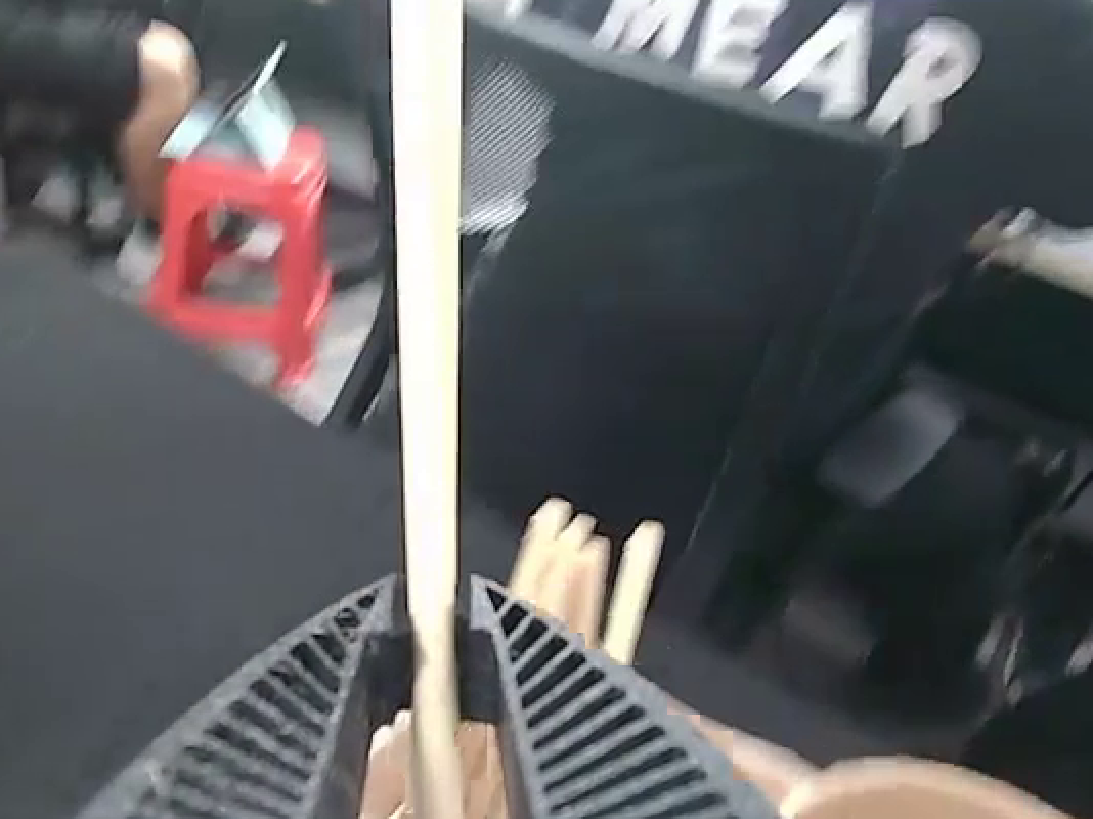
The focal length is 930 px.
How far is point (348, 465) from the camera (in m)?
0.467
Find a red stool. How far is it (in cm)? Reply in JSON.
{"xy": [283, 195], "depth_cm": 157.9}
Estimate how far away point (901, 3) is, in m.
0.575
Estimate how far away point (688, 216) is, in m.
0.621
